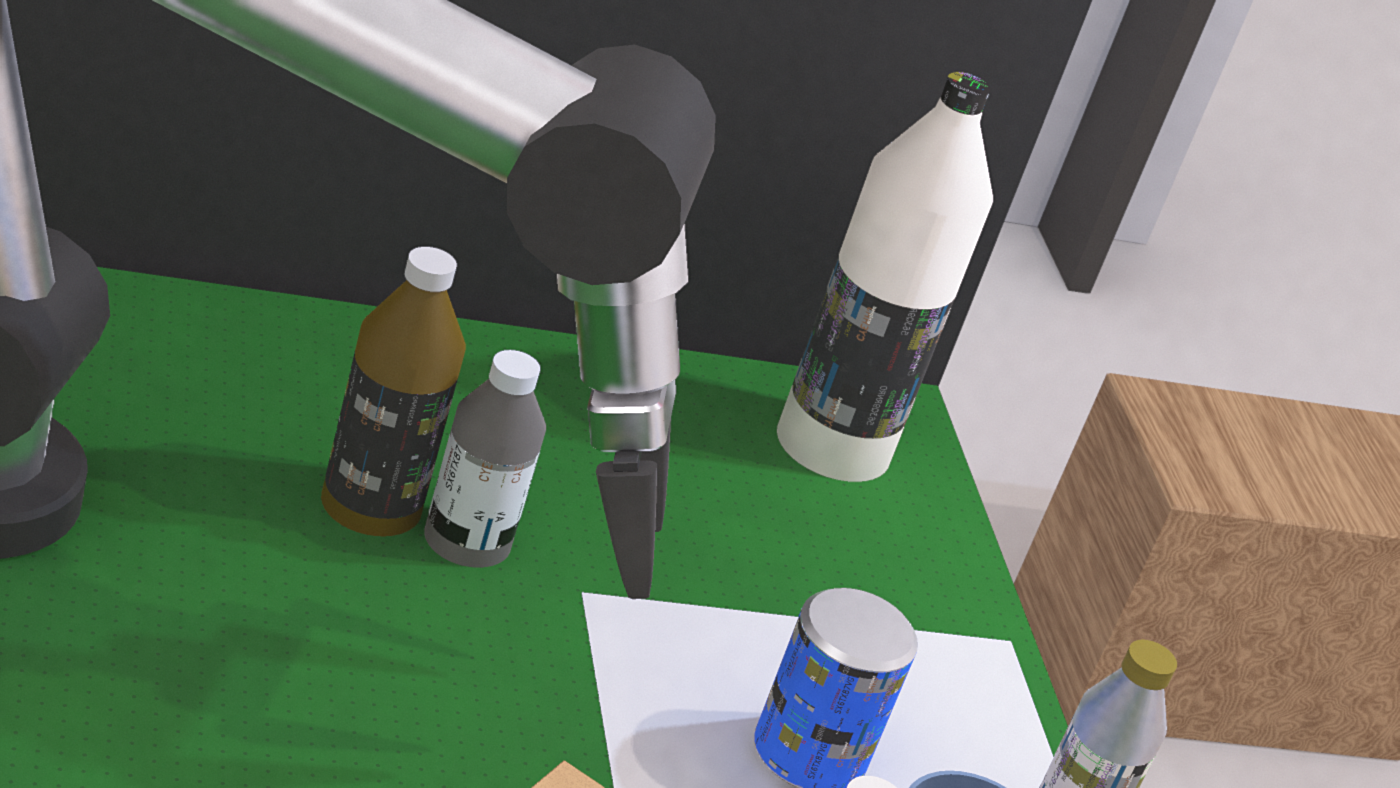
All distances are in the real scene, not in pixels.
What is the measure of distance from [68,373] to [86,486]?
0.129 metres

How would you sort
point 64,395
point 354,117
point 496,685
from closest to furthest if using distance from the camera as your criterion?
point 496,685 < point 64,395 < point 354,117

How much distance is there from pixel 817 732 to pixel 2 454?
20.32 inches

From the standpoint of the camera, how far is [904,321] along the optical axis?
1.740 meters

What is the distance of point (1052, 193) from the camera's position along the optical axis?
416.9 centimetres

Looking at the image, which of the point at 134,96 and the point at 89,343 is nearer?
the point at 89,343

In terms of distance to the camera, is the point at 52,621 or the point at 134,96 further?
the point at 134,96

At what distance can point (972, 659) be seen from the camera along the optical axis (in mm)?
1685

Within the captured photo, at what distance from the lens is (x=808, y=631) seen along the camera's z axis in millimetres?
1485

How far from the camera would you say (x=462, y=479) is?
1.587 meters

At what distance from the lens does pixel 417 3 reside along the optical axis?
1327mm

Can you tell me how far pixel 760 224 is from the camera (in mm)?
1873

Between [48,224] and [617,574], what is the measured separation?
49.4 centimetres

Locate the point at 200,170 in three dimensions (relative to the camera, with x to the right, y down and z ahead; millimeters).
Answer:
(-356, -159, 1774)

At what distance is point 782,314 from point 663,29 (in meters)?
0.271

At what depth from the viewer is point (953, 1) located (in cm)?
178.4

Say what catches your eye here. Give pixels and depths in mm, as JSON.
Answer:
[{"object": "can", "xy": [835, 688], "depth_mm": 1482}]

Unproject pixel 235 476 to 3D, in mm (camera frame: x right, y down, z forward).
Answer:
(-305, 54, 1631)
